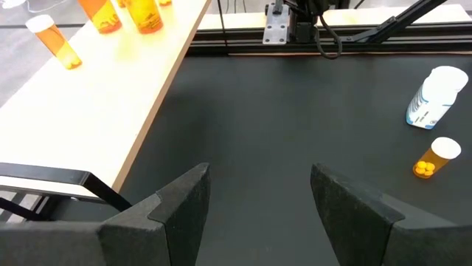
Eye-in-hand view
* **end effector lateral offset to the white cap at (445, 146):** right: 9 inches
* **forward reach from the gripper tips to the white cap at (445, 146):** 6 inches
